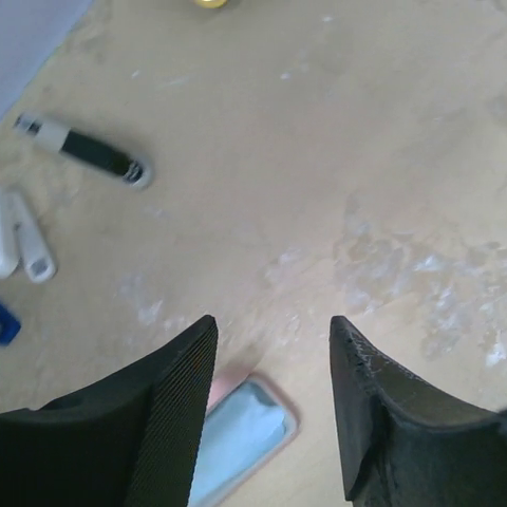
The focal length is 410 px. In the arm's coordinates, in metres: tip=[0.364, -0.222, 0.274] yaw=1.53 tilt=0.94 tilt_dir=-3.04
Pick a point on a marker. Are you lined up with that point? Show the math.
Marker: pixel (85, 151)
Spot straight below the gripper: (332, 306)
Offset right in the picture ≈ -0.223 m
Offset up in the picture ≈ 0.143 m
Picture right, in the arm's axes = (cos(yaw), sin(yaw)) = (cos(1.53), sin(1.53)) = (0.041, 0.999)
Picture up, in the arm's axes = (-sin(yaw), cos(yaw)) = (-0.999, 0.041)
Move = offset right × picture right + offset up × picture up = -0.223 × (0.041, 0.999) + 0.143 × (-0.999, 0.041) = (-0.152, -0.217) m
Goal = tip + move = (0.364, -0.222) + (-0.152, -0.217) = (0.212, -0.439) m
Length of the move = √((-0.152)² + (-0.217)²) = 0.265 m
Lined up (within 0.02 m)? 0.265 ≥ 0.02, so no
